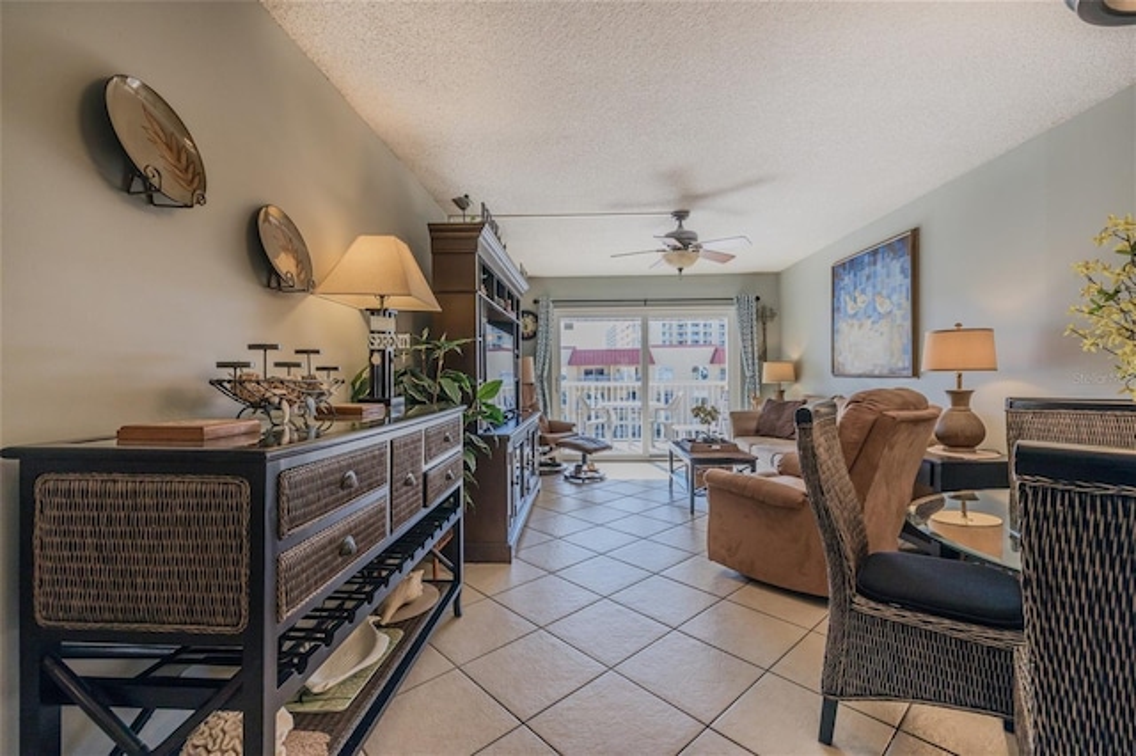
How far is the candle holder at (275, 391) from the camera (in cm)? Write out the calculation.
Endpoints: (208, 381), (334, 410)
Actual size ≈ 35.1 cm
Size in pixels = √((334 − 208)² + (410 − 381)²) = 129 px
Focal length ≈ 470 px
Distance = focal length × actual size ÷ size in pixels = 470 × 35.1 ÷ 129 = 127.9 cm
